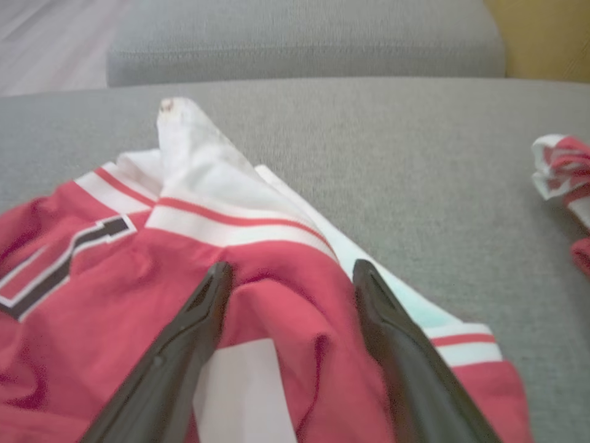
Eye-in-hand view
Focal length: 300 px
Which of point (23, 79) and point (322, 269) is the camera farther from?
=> point (23, 79)
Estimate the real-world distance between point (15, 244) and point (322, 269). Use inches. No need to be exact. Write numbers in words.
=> five inches
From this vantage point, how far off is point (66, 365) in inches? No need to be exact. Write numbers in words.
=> three inches
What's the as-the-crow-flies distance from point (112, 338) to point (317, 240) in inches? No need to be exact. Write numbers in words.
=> three inches
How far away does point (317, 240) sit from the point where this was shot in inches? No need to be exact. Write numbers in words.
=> four inches
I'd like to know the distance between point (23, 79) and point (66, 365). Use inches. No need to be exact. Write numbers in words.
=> fifty-five inches
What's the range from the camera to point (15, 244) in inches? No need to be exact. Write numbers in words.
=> five inches
